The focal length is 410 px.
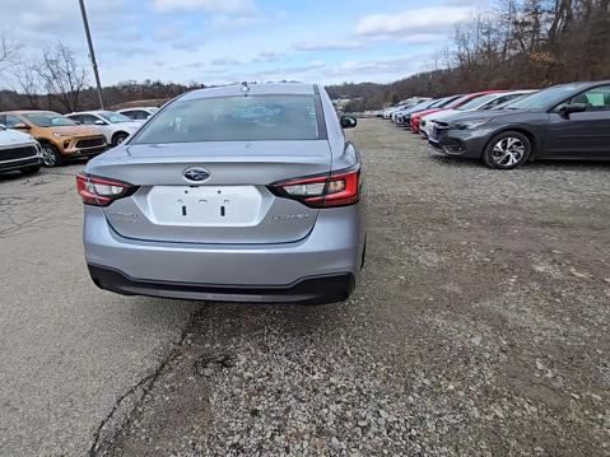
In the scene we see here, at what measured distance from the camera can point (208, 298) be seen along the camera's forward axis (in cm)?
216

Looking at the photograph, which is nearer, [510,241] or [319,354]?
[319,354]

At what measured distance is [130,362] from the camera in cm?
230

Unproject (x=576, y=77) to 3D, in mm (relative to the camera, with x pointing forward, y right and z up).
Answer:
(31208, 19020, 10720)

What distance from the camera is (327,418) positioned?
1956 mm

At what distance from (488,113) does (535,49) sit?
34.7 m

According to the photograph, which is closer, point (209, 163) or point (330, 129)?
point (209, 163)

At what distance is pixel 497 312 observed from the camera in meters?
2.91

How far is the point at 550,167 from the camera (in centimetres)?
800

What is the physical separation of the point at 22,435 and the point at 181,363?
813 mm

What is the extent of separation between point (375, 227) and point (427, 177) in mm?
3193

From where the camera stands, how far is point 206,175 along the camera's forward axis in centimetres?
204

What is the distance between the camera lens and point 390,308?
9.57 feet

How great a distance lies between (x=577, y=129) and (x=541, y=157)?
0.66 metres

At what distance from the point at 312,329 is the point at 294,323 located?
13cm

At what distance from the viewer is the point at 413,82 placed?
70.5m

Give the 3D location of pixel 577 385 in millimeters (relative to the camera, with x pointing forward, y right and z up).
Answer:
(2220, 1359, -787)

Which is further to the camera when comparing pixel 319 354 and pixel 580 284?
pixel 580 284

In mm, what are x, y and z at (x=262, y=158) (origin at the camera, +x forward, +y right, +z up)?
(2059, -215, 352)

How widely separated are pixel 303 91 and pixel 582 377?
102 inches

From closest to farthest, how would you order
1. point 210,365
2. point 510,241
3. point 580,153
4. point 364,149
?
point 210,365 < point 510,241 < point 580,153 < point 364,149

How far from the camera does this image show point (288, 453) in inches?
69.3

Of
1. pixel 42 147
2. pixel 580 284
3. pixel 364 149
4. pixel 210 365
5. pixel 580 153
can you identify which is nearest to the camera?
pixel 210 365
